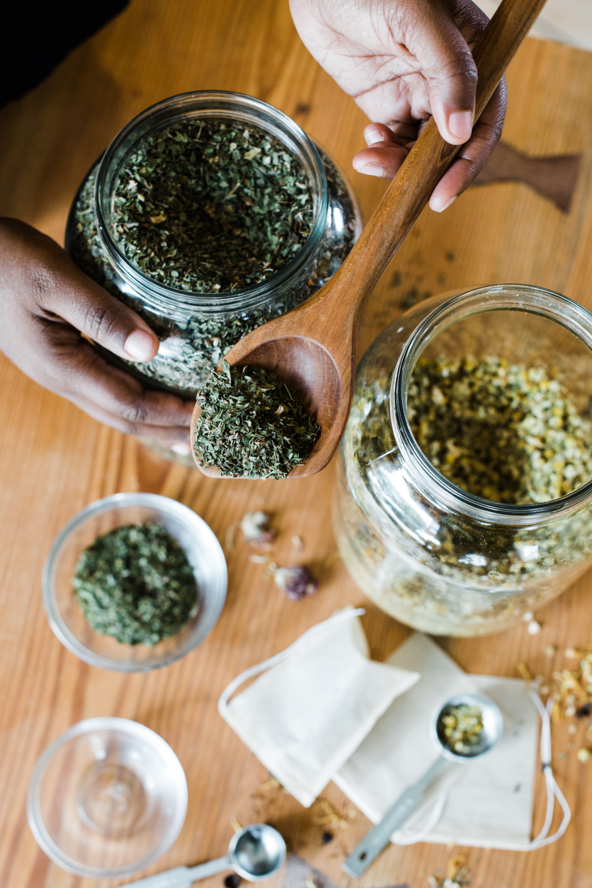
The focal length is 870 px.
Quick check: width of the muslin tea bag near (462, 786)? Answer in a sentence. In reality, the muslin tea bag near (462, 786) is 9.3 centimetres wide.
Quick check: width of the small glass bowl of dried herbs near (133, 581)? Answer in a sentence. In reality, the small glass bowl of dried herbs near (133, 581) is 8.8 centimetres wide.
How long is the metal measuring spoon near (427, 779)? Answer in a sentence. In the real world, the longest dimension of the metal measuring spoon near (427, 779) is about 10.4 centimetres.
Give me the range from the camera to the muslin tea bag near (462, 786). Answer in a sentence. Along the camera's viewing axis, the muslin tea bag near (462, 786) is 41.4 centimetres out.
